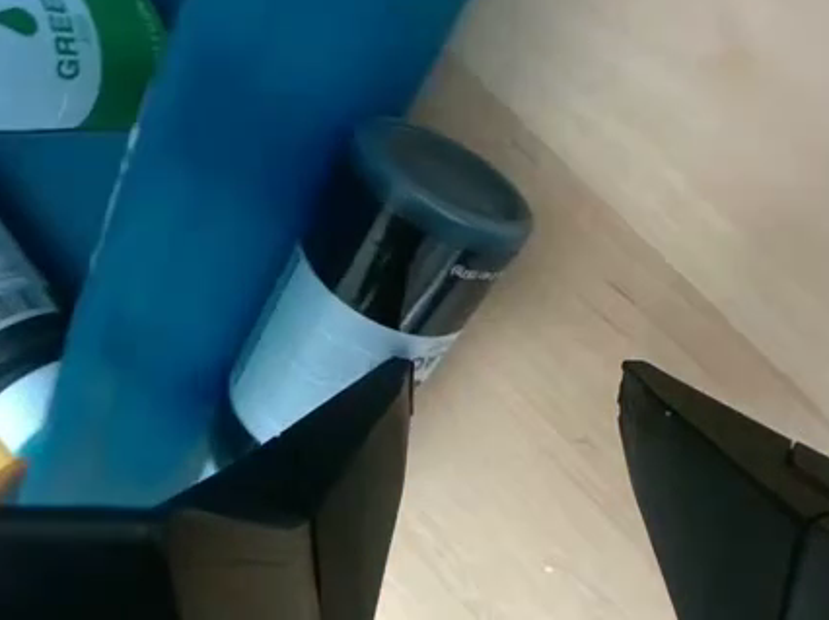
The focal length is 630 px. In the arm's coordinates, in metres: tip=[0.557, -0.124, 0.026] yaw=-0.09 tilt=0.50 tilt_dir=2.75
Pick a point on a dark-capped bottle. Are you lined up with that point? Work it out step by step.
Dark-capped bottle: pixel (380, 280)
Spot straight below the gripper: (553, 350)
Offset right in the image ~ -0.019 m
Offset up in the image ~ 0.019 m
Image right, in the arm's axes = (cos(yaw), sin(yaw)) = (cos(-0.09), sin(-0.09)) = (0.996, -0.090)
Image up, in the arm's axes = (-sin(yaw), cos(yaw)) = (0.090, 0.996)
Move = offset right * image right + offset up * image up = -0.019 * (0.996, -0.090) + 0.019 * (0.090, 0.996) = (-0.017, 0.021) m
Goal = tip + move = (0.557, -0.124) + (-0.017, 0.021) = (0.540, -0.103) m
Length of the move = sqrt((-0.017)**2 + 0.021**2) = 0.027 m
Lined up (within 0.02 m)? 0.027 >= 0.02, so no
